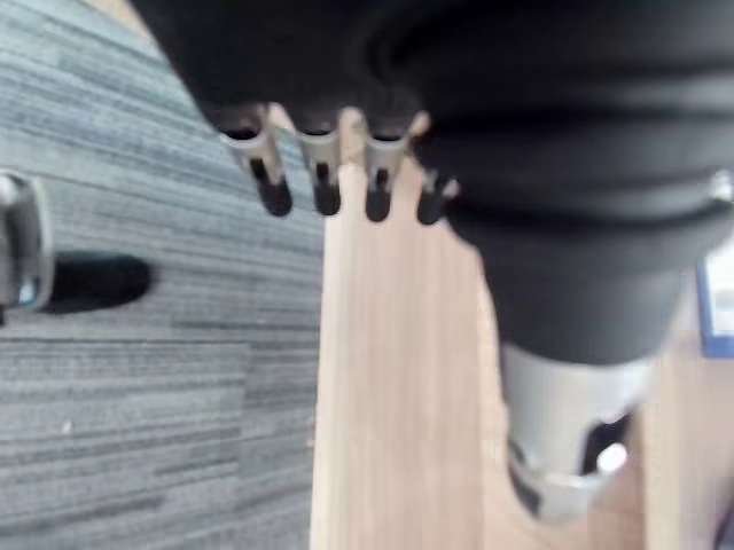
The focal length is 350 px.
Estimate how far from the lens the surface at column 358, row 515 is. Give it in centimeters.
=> Somewhere near 51.7 cm.
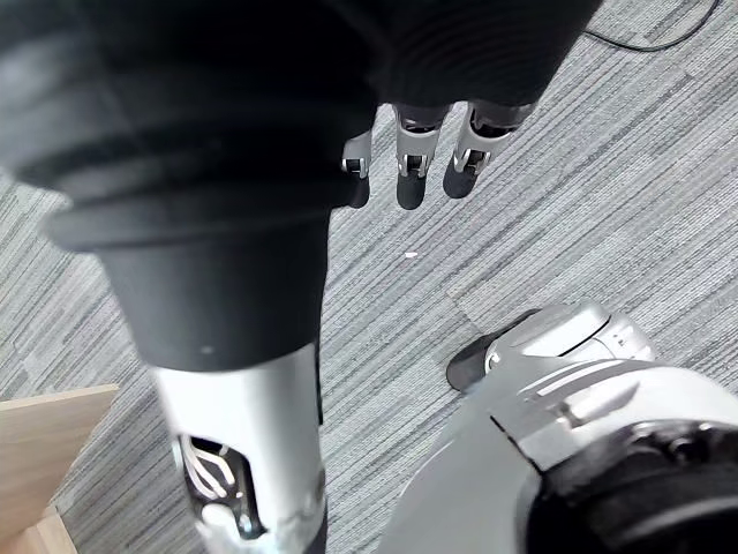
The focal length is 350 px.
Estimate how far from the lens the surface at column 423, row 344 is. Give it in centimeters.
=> Somewhere near 60.8 cm.
